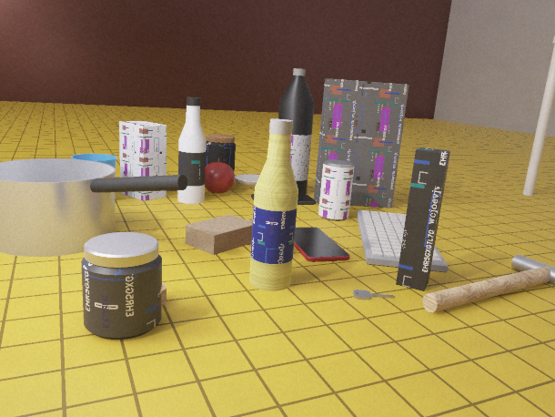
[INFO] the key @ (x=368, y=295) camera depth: 0.658 m.
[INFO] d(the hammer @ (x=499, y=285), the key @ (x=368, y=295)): 0.193 m.
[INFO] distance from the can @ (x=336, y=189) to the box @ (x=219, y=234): 0.321 m.
